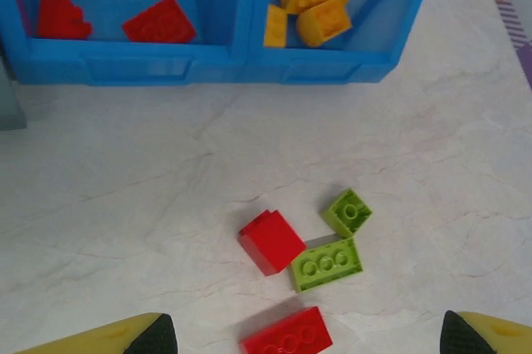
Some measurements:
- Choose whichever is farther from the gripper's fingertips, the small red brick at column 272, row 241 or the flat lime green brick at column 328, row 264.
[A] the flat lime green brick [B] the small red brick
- A
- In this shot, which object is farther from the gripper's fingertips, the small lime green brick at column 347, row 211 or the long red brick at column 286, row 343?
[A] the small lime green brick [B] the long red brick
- A
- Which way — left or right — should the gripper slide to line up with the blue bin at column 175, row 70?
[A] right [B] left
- B
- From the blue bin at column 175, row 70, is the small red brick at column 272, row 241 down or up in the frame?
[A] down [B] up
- A
